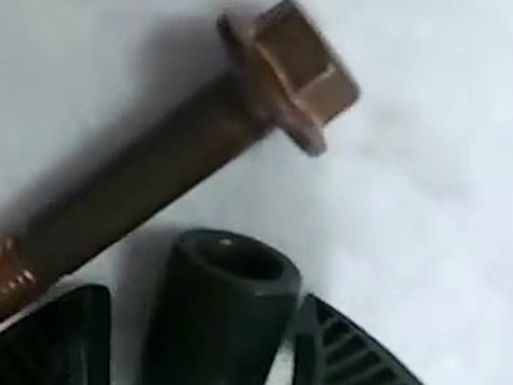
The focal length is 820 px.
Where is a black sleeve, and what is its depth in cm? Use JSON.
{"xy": [210, 365], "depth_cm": 11.9}
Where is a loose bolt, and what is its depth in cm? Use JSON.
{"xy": [130, 190], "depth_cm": 11.6}
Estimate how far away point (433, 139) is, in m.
0.119
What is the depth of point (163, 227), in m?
0.128
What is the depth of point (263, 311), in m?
0.116
